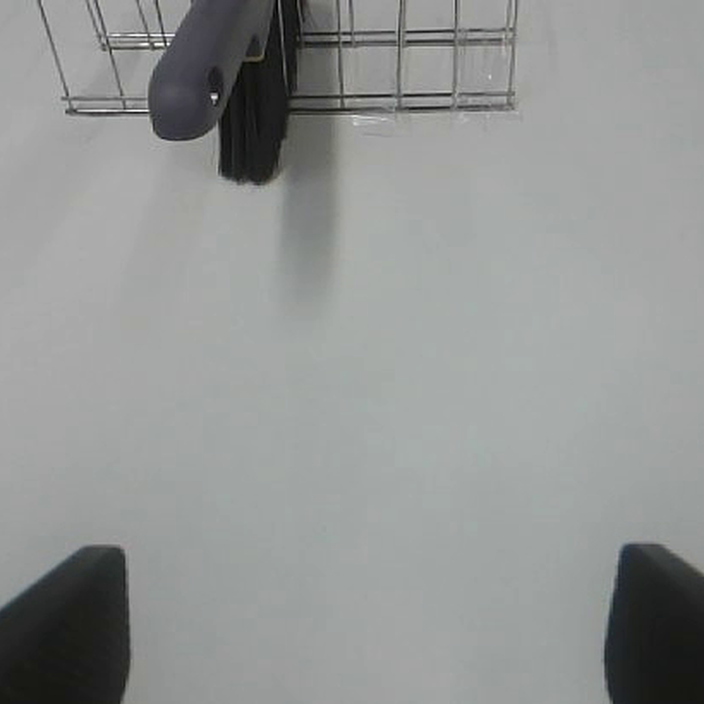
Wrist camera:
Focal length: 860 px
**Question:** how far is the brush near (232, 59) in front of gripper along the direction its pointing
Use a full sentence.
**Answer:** Depth-wise, along the approach, the brush near (232, 59) lies in front of the fingers by 31.6 cm.

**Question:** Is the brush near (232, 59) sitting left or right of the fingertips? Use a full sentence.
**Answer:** Relative to my fingers, the brush near (232, 59) is on my left.

